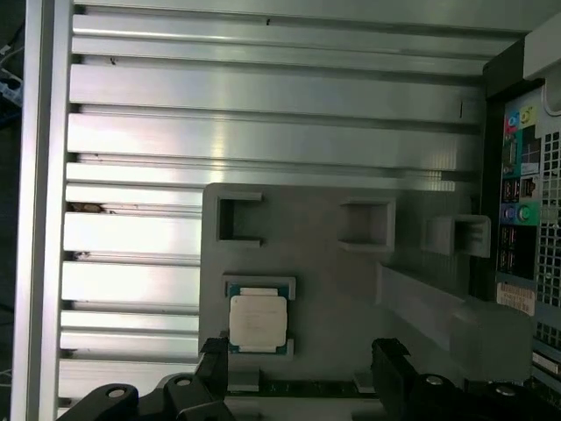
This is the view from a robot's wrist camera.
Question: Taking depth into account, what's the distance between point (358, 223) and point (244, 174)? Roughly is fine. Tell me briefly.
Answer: Just about 0.10 m.

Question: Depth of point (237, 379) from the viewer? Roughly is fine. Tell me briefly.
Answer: About 0.26 m from the camera.

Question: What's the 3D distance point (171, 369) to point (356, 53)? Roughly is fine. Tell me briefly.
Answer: Just about 0.30 m.

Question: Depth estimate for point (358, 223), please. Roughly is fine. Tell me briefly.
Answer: 0.28 m, roughly.

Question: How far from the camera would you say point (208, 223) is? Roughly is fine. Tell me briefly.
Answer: The camera is 0.27 m from point (208, 223).

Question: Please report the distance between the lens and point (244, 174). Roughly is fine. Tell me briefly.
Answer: I'd estimate 0.28 m.

